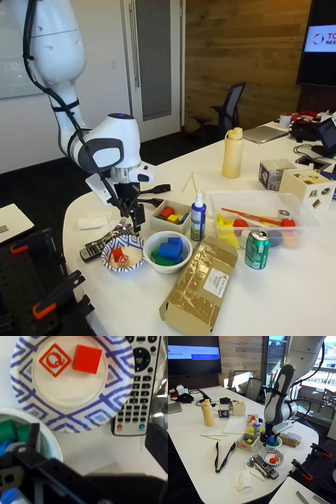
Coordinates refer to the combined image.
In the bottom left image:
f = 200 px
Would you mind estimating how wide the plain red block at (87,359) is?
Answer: 3.2 cm.
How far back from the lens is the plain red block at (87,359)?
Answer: 24.6 cm.
